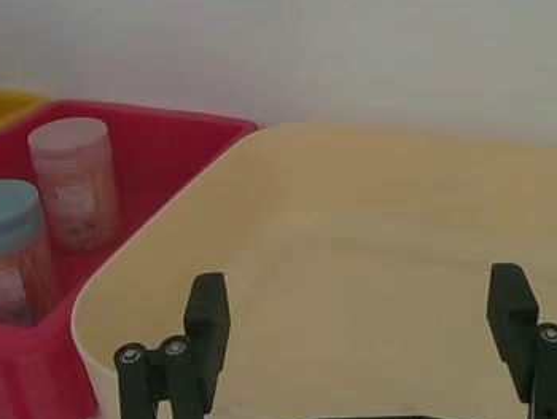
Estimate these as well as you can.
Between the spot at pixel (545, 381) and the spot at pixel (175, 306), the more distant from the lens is the spot at pixel (175, 306).
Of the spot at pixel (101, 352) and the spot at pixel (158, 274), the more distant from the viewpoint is the spot at pixel (158, 274).
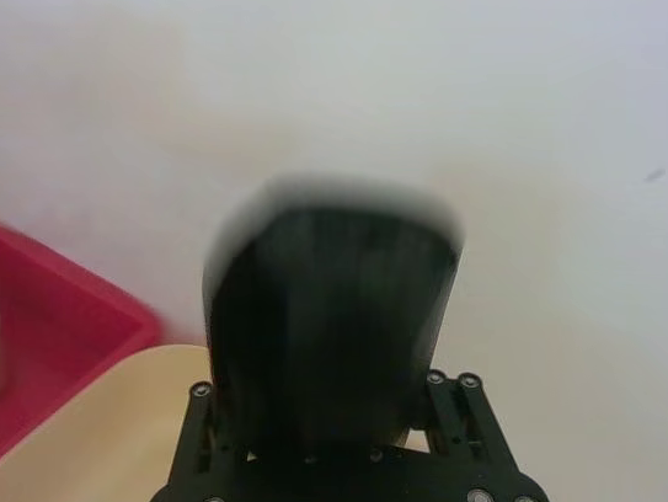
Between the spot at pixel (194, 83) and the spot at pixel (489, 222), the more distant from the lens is the spot at pixel (194, 83).
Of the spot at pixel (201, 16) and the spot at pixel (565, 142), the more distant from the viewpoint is the spot at pixel (201, 16).
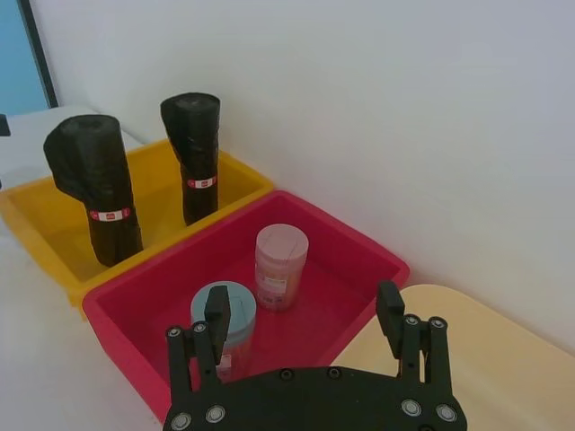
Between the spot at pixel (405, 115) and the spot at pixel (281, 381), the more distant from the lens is the spot at pixel (405, 115).
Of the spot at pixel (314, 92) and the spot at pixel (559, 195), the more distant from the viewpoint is the spot at pixel (314, 92).
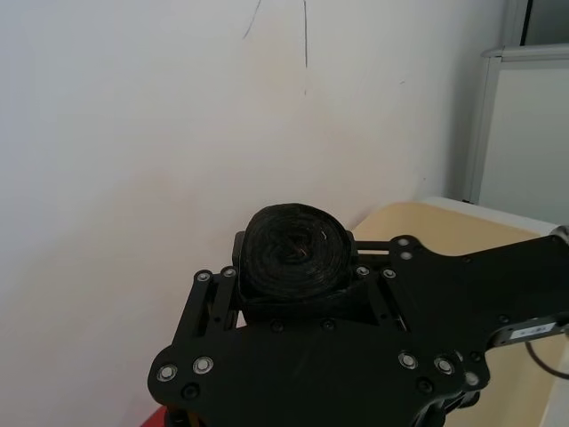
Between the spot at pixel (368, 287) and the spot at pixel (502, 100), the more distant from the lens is the spot at pixel (502, 100).
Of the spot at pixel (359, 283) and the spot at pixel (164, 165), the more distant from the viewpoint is the spot at pixel (164, 165).
